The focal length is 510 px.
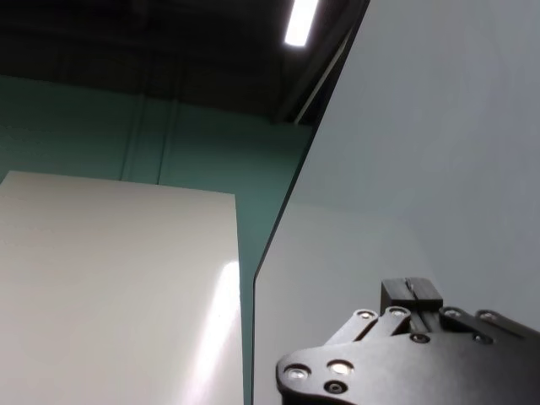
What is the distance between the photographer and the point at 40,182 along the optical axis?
1855 millimetres

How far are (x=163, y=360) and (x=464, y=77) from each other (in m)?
1.221

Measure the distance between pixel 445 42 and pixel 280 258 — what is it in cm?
48.9

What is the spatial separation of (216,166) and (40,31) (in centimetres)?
108.6

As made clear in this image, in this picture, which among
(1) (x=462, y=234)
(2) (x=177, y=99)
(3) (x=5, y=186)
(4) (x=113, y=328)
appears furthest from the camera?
(2) (x=177, y=99)

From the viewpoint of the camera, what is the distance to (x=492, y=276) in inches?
10.36

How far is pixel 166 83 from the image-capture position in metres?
2.417

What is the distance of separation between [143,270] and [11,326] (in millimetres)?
392

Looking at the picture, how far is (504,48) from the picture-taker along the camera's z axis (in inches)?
11.03

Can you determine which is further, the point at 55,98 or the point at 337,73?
the point at 55,98

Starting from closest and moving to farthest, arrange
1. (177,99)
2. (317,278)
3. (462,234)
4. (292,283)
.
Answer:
(462,234) → (317,278) → (292,283) → (177,99)

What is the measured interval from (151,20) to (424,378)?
8.690ft

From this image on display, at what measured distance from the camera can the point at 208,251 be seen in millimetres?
1727

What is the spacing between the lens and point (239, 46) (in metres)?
2.577

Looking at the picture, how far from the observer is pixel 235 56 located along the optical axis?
2.550 m

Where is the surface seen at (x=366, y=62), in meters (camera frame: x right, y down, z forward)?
(0.088, -0.144, 0.506)

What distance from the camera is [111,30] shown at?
8.027 feet

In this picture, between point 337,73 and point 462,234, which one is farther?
point 337,73

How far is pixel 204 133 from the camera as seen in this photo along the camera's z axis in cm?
228.9

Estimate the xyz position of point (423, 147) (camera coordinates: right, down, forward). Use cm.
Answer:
(10.2, -4.3, 35.7)

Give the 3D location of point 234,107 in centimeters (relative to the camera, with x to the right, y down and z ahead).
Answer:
(-20.5, -48.9, 245.8)

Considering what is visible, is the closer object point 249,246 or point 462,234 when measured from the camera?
point 462,234

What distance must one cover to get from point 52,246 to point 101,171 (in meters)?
0.478
